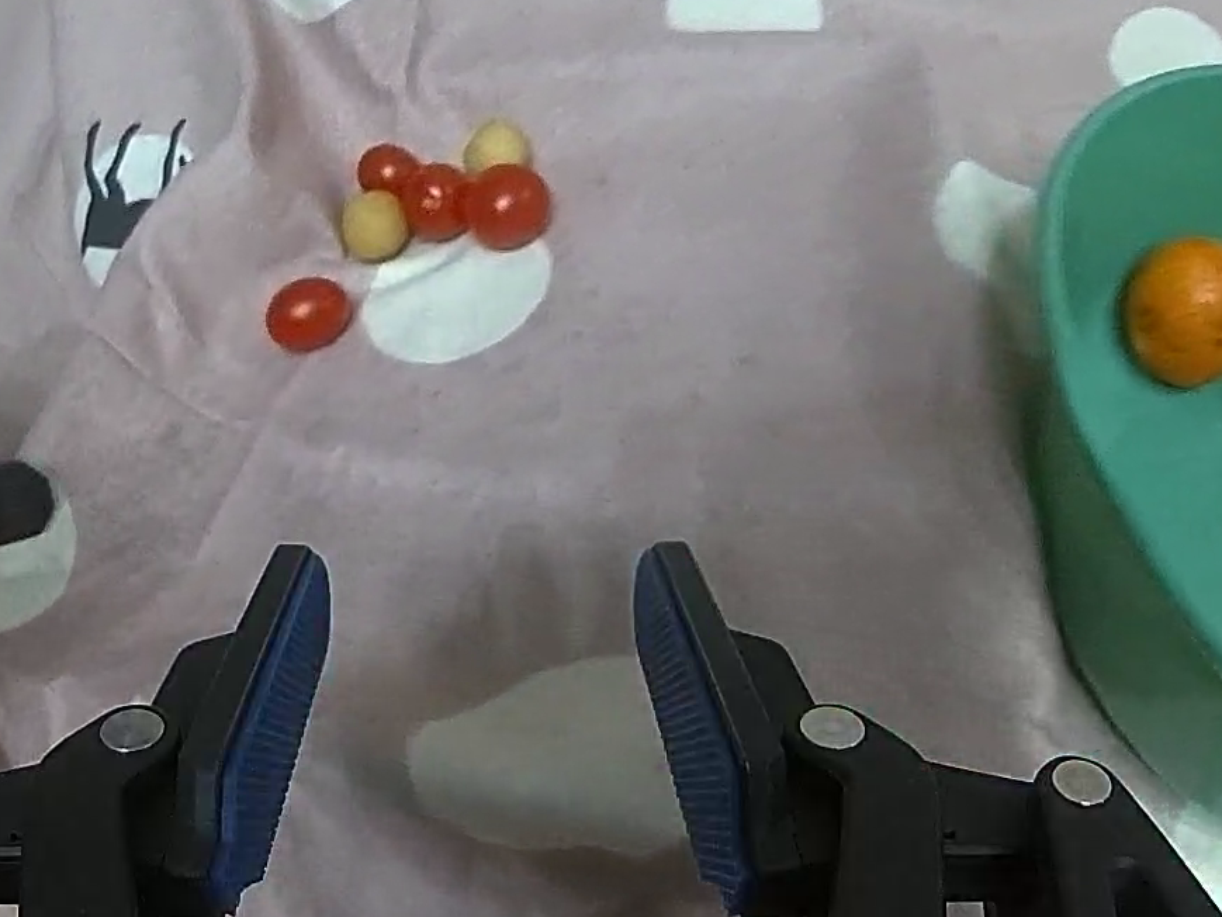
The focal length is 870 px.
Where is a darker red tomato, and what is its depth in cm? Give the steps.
Position in the image: (505, 206)
Opposite edges: (508, 163), (508, 249)
Size in the image = 249 - 163 = 86 px
True size ≈ 3.1 cm
Distance from the camera = focal length · true size / size in the image = 870 · 3.1 / 86 = 31.4 cm
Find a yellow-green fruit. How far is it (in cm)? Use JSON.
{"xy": [371, 224], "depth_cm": 32.6}
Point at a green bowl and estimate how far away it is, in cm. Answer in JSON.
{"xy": [1200, 560], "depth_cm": 15.8}
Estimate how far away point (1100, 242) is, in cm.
18.4
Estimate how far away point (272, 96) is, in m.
0.366
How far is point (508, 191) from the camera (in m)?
0.303
